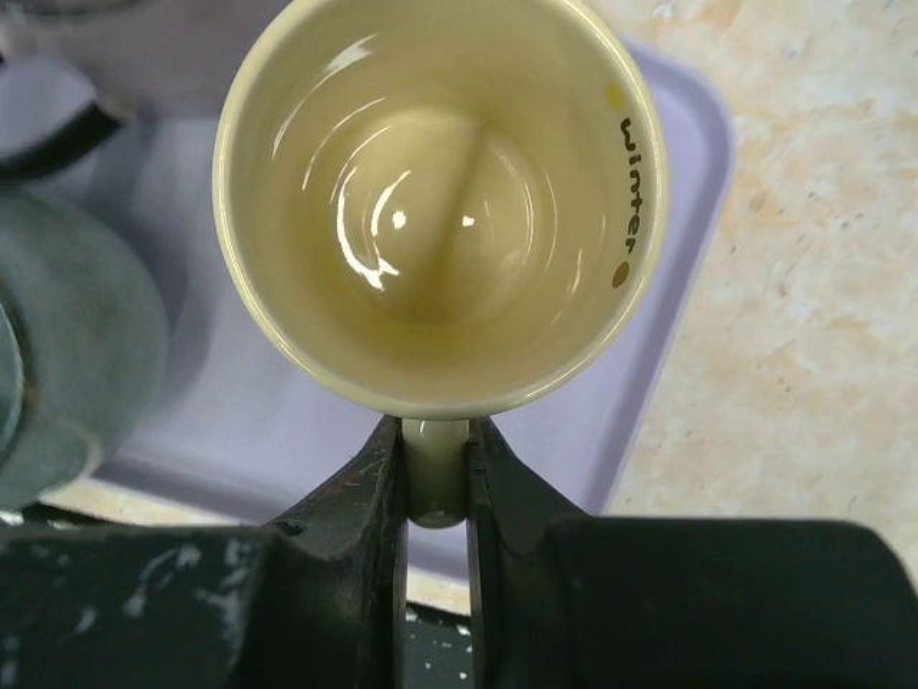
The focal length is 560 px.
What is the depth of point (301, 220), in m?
0.125
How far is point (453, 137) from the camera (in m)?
0.136
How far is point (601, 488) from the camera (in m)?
0.239
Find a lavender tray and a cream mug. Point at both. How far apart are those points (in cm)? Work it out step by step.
Lavender tray: pixel (240, 437), depth ≈ 21.7 cm
Cream mug: pixel (441, 187), depth ≈ 13.8 cm
Offset across the image ≈ 10.9 cm
Depth offset = 21.7 - 13.8 = 7.9 cm
Distance = √(offset across the image² + depth offset²) = √(10.9² + 7.9²) = 13.5 cm
